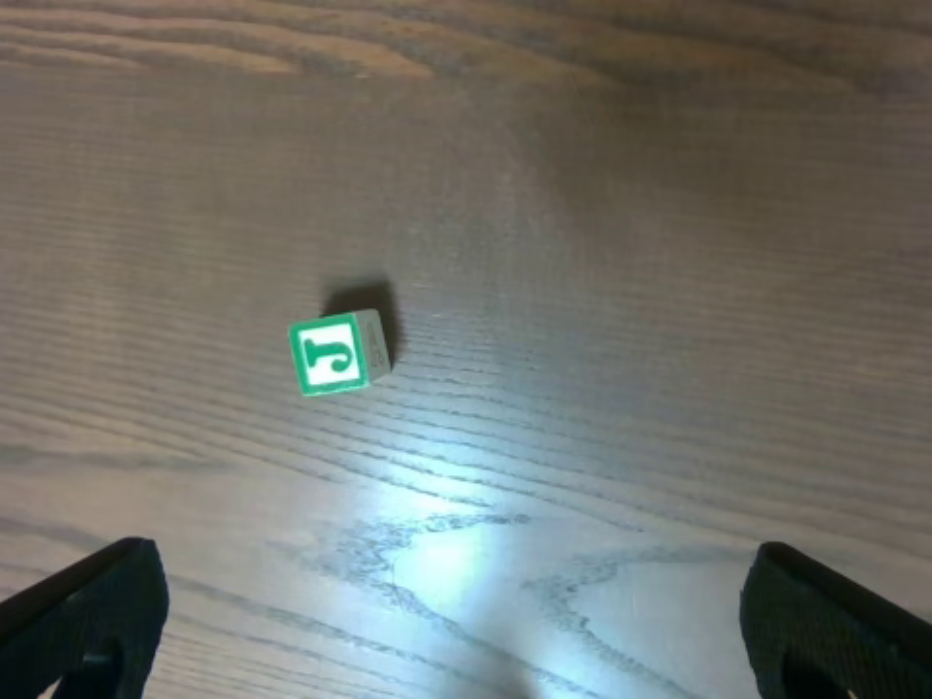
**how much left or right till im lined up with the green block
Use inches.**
left by 1.6 inches

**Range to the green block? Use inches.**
about 9.7 inches

